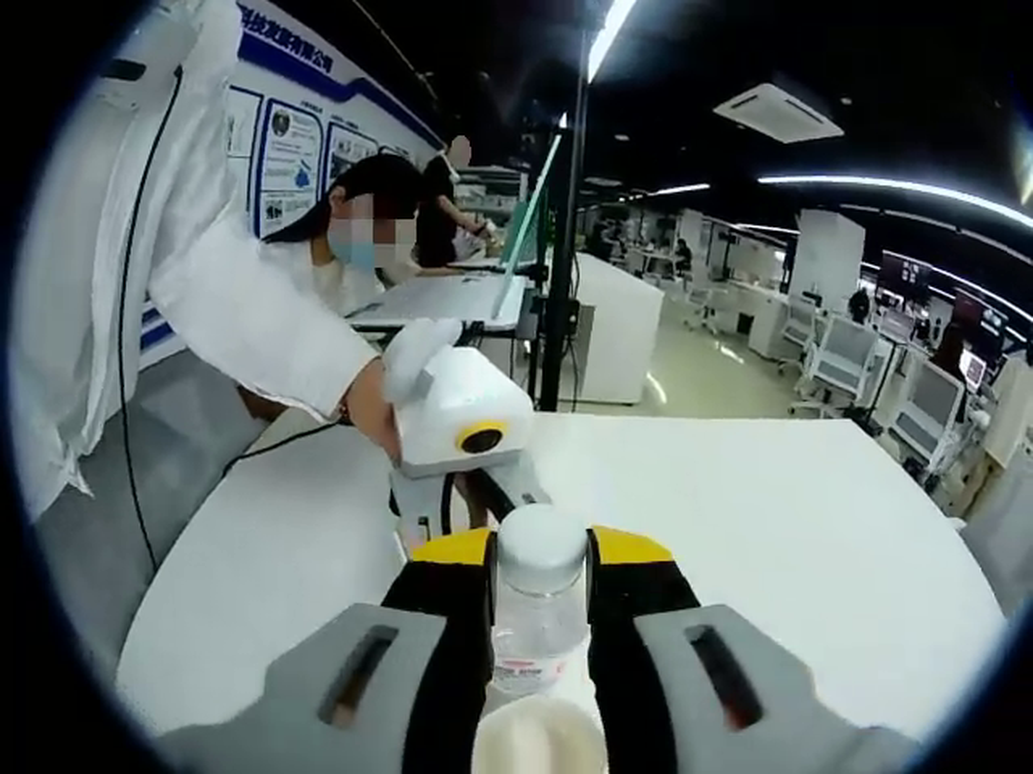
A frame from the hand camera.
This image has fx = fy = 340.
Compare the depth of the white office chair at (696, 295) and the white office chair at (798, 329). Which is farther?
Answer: The white office chair at (696, 295).
